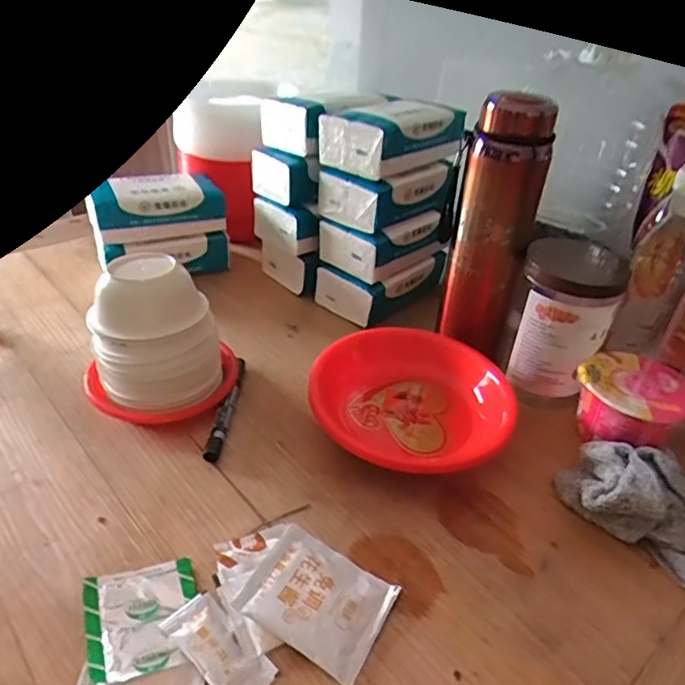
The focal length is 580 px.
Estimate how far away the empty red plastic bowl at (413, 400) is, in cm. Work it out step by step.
Opposite edges: (308, 400), (516, 400)
Actual size across the view ≈ 19.8 cm
Size in pixels = 516 - 308 = 208 px
Distance from the camera = focal length × actual size / size in pixels = 580 × 19.8 / 208 = 55.2 cm
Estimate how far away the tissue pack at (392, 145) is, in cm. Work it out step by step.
Opposite edges: (318, 152), (465, 124)
Actual size across the view ≈ 16.8 cm
Size in pixels = √((465 - 318)² + (152 - 124)²) = 150 px
Distance from the camera = focal length × actual size / size in pixels = 580 × 16.8 / 150 = 65.0 cm
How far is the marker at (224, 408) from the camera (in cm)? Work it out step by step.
Opposite edges: (243, 360), (208, 462)
Actual size across the view ≈ 10.5 cm
Size in pixels = √((243 - 208)² + (462 - 360)²) = 108 px
Distance from the camera = focal length × actual size / size in pixels = 580 × 10.5 / 108 = 56.4 cm
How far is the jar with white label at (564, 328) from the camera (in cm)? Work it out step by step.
Opposite edges: (586, 240), (540, 401)
Actual size across the view ≈ 17.1 cm
Size in pixels = √((586 - 540)² + (401 - 240)²) = 167 px
Distance from the camera = focal length × actual size / size in pixels = 580 × 17.1 / 167 = 59.4 cm
